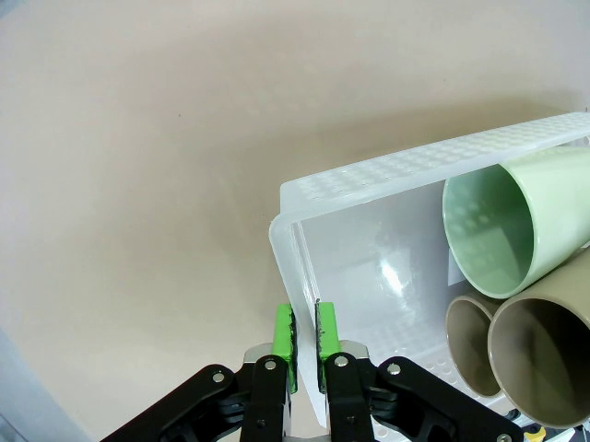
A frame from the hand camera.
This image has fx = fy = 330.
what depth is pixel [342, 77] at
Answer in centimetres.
20.2 cm
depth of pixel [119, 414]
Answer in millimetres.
342 mm
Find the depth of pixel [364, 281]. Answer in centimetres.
25.4 cm
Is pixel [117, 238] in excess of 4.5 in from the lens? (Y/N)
Y
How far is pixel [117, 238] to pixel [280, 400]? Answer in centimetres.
21.6 cm
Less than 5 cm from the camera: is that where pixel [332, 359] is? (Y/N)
N
